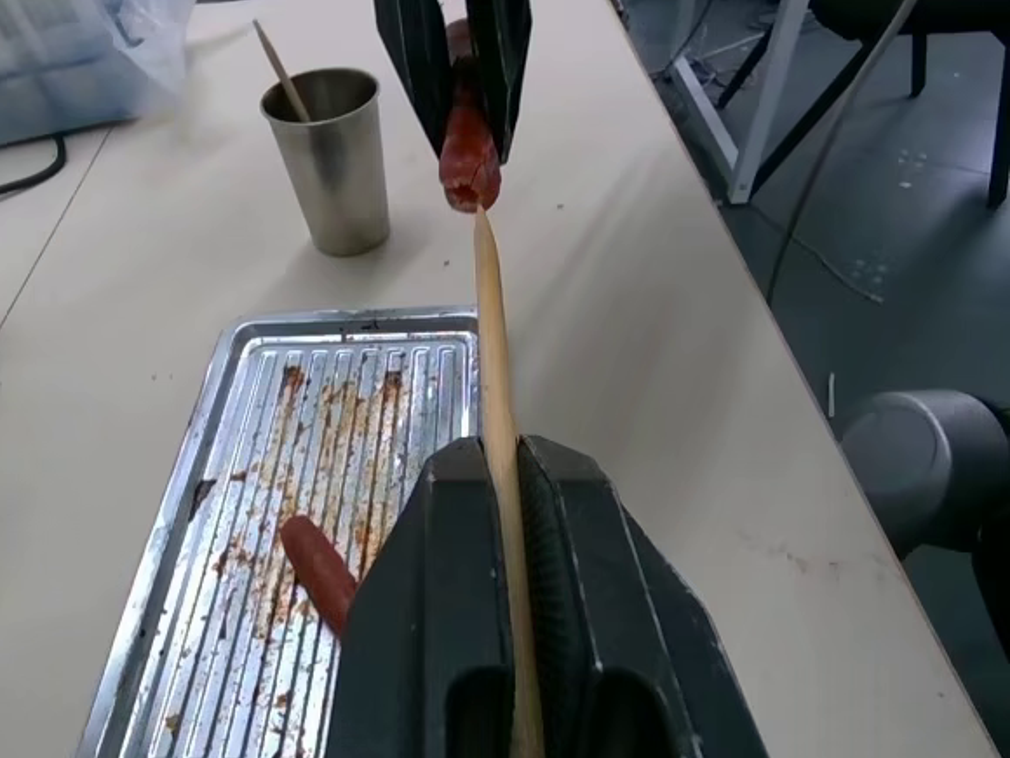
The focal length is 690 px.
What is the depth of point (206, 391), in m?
0.321
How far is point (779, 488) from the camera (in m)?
0.264
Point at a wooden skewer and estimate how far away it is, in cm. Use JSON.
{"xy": [493, 344], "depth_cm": 12.0}
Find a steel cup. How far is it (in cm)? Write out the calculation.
Position in the image: (328, 159)
Opposite edges: (318, 69), (333, 255)
Apparent size = √((333 − 318)² + (255 − 69)²) = 187 px
True size ≈ 9.9 cm
Distance from the camera = focal length × true size / apparent size = 690 × 9.9 / 187 = 36.5 cm
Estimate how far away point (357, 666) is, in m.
0.061
